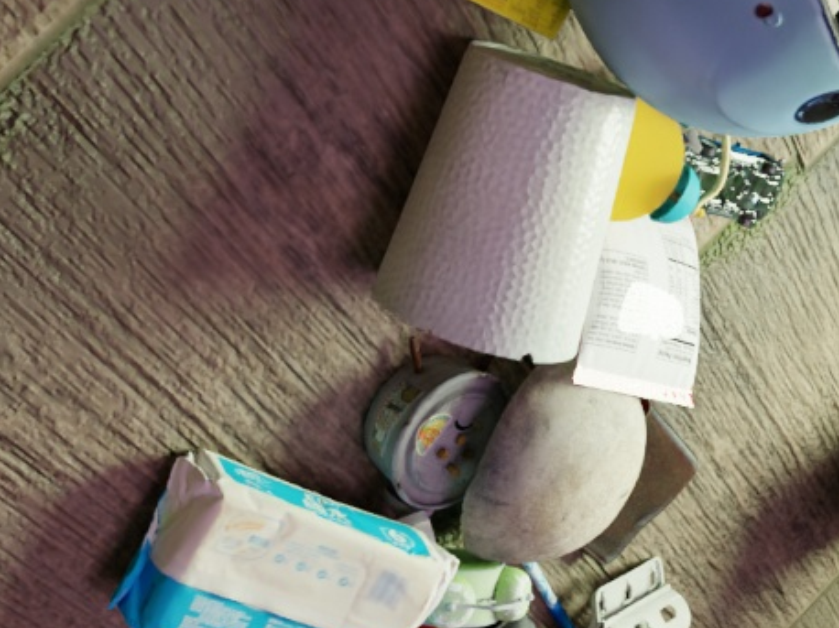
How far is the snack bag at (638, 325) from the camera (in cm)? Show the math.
Endpoints: (651, 220), (631, 396)
Physical span ≈ 12.3 cm
Apparent span = √((651 − 631)² + (396 − 220)²) = 177 px
Focal length ≈ 1680 px
Distance from the camera = focal length × physical span ÷ apparent span = 1680 × 12.3 ÷ 177 = 116.7 cm
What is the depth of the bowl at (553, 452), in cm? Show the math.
Endpoints: (570, 366), (477, 557)
Physical span ≈ 14.9 cm
Apparent span = √((570 − 477)² + (557 − 366)²) = 212 px
Distance from the camera = focal length × physical span ÷ apparent span = 1680 × 14.9 ÷ 212 = 118.1 cm
